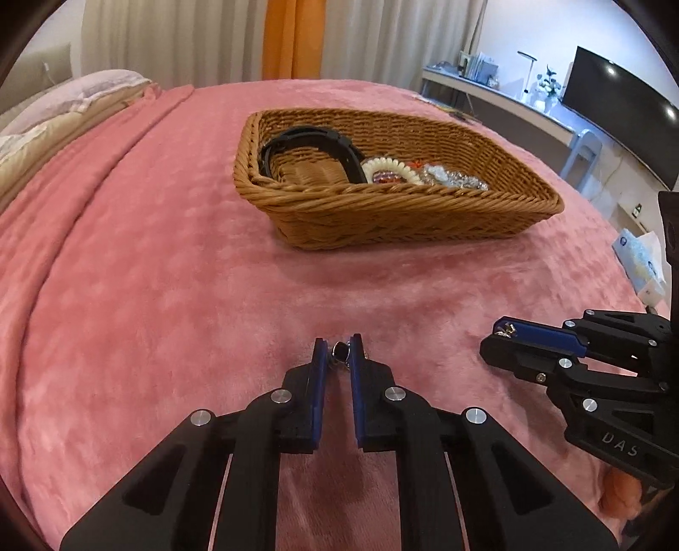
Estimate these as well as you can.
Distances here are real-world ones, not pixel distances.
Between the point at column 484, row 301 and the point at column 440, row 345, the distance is 2.2 in.
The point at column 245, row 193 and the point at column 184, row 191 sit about 5.9 in from each other.
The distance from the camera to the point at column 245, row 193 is 4.6 in.
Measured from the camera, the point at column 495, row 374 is 4.9 in away.
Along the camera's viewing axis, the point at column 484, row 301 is 6.4 in out.
